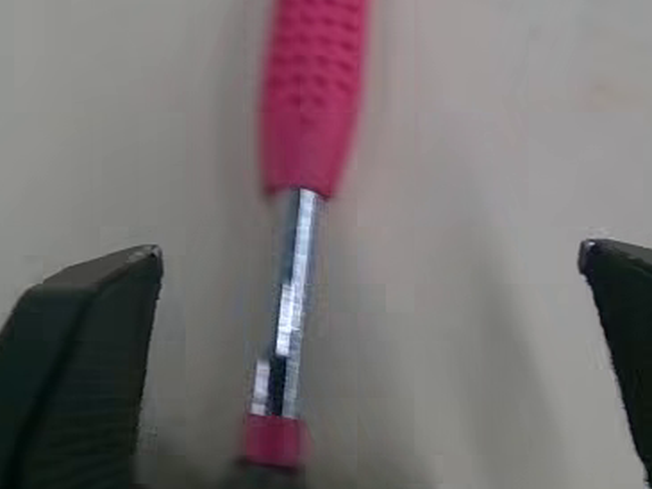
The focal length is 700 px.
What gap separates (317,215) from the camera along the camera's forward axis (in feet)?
0.462

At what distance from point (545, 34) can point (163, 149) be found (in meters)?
0.088

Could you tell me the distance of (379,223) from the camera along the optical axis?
5.62 inches

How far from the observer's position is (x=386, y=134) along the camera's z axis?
0.148 meters

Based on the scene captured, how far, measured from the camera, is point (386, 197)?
0.474ft

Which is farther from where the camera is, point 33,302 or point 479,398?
point 479,398

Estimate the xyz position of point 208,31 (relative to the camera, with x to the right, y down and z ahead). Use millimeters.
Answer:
(-26, -48, 154)

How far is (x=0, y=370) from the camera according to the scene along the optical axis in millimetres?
64

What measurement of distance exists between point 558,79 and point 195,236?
85mm

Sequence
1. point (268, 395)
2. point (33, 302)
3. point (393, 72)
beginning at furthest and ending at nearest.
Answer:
point (393, 72), point (268, 395), point (33, 302)

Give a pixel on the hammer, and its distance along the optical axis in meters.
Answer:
(309, 38), 0.143 meters

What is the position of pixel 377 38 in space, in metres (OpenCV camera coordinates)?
(0.011, -0.046, 0.154)

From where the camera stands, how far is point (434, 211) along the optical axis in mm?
144

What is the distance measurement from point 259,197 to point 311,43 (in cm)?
3.4

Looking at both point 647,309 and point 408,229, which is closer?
point 647,309

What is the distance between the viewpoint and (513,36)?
0.510 ft

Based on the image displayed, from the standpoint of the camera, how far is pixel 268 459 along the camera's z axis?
123mm
